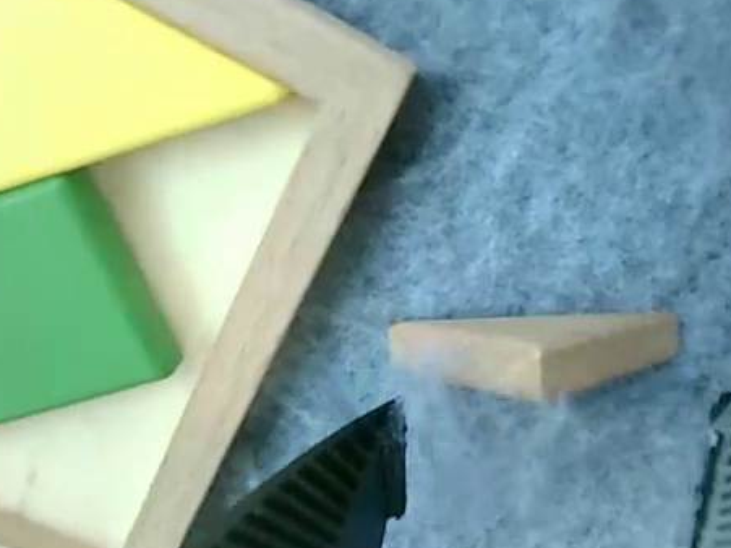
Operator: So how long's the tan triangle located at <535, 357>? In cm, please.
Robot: About 4.7 centimeters.
